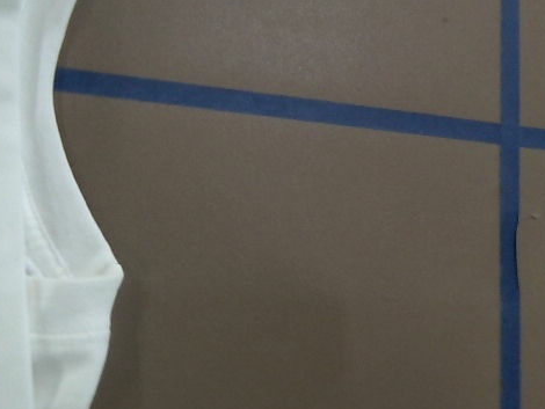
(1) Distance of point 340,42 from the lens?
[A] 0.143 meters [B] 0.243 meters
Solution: B
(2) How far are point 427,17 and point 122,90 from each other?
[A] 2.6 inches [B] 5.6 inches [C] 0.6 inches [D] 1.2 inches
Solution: B
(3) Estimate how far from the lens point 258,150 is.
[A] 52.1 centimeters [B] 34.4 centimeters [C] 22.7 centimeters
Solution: C
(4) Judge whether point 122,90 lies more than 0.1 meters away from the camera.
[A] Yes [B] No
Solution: A
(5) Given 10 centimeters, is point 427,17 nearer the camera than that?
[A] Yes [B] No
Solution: B
